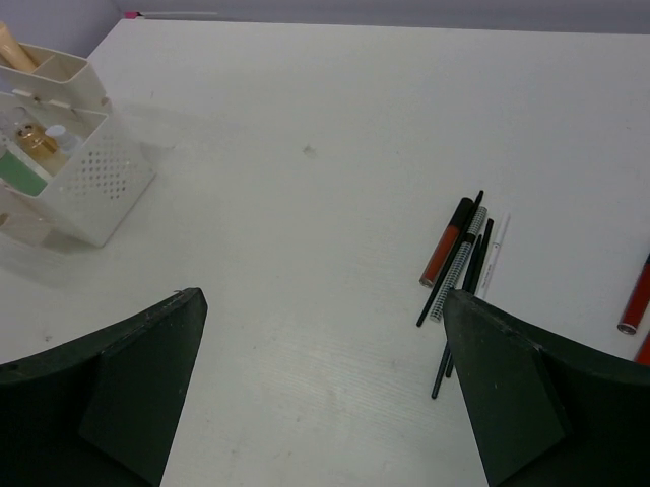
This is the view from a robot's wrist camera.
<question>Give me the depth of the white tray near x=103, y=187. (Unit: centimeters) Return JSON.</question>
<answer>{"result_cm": 44.6}</answer>
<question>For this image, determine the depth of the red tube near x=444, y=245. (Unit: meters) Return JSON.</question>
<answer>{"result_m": 0.381}</answer>
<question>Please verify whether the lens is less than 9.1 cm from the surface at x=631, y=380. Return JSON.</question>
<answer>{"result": true}</answer>
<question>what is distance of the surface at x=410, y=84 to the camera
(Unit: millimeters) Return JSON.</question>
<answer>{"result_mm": 515}</answer>
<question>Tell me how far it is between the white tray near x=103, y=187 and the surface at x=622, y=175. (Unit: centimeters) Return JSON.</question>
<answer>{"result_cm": 54.7}</answer>
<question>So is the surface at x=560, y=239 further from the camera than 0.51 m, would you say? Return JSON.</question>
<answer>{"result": false}</answer>
